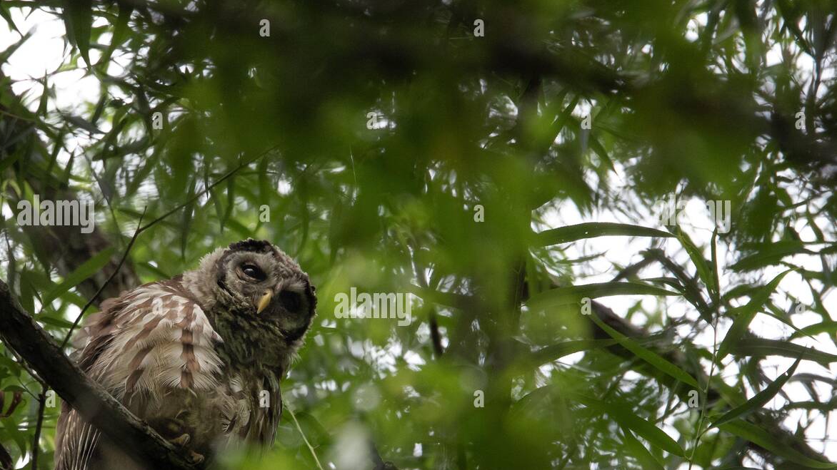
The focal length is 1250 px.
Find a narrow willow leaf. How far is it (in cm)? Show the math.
Location: (595, 292)
Edges: (528, 300), (675, 291)
Size in the image = sqrt((675 - 528)^2 + (300 - 291)^2) = 147 px
Physical size ≈ 11.5 cm
Depth = focal length * physical size / size in the image = 1250 * 11.5 / 147 = 97.8 cm
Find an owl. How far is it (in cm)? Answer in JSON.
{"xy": [181, 381], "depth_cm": 121.9}
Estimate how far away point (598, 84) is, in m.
0.642
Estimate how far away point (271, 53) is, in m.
0.647
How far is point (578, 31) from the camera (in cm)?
66.0
